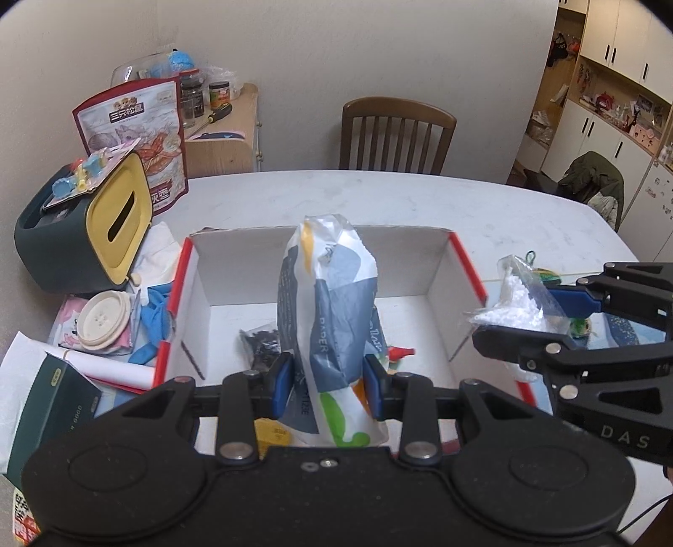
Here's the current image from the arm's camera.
Depth-wise, of the round cream lid @ [103, 319] and the red snack bag @ [139, 130], the nearer is the round cream lid.
Depth-wise, of point [569, 318] and point [502, 177], the nearer is point [569, 318].
Depth-wise, of point [473, 129] and point [128, 145], the nearer is point [128, 145].
Depth-wise, of the wooden chair @ [396, 134] and point [361, 181], the nearer is point [361, 181].
Depth-wise, of point [422, 250] and point [356, 74], the nearer is point [422, 250].
The vector from the round cream lid @ [103, 319] to point [569, 318] has a length of 0.435 m.
